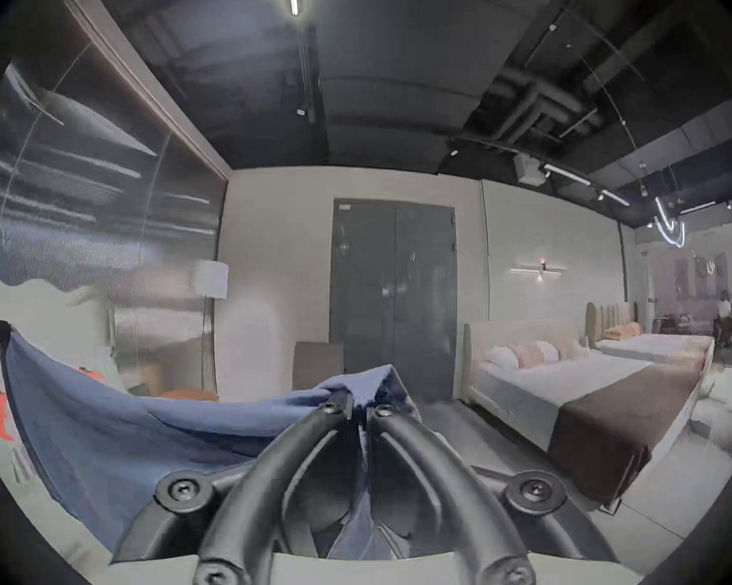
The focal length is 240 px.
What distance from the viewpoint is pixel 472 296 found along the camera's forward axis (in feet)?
8.99

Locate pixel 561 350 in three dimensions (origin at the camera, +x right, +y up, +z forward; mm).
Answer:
(2260, -680, 2186)

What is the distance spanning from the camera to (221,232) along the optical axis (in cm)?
252.0

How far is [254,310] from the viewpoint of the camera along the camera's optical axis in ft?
8.16

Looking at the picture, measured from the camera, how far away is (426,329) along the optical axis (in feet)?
8.80

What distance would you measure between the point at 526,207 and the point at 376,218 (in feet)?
7.15

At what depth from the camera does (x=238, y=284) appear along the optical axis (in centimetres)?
249.0

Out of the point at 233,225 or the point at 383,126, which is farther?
the point at 233,225

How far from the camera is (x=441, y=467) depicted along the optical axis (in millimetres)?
55

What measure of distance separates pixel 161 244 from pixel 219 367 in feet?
4.93

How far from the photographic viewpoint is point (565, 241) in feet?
9.39

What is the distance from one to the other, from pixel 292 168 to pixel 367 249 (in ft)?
4.55

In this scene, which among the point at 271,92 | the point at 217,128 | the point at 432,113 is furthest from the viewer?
the point at 217,128

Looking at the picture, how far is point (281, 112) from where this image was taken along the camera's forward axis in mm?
2644

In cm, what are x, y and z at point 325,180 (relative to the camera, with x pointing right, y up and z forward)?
(-48.5, 132.7, 265.7)

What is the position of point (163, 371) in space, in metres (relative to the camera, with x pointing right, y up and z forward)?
(-1.739, -0.684, 1.546)

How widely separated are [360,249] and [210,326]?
6.275 ft

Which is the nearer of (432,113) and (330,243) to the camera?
(432,113)

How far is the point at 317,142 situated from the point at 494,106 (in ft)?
7.83

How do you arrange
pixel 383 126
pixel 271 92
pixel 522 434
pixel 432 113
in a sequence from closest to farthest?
pixel 522 434 → pixel 432 113 → pixel 383 126 → pixel 271 92

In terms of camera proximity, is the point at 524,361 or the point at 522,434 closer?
the point at 522,434

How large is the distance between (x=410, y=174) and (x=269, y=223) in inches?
70.76

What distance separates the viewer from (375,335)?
2.63 m
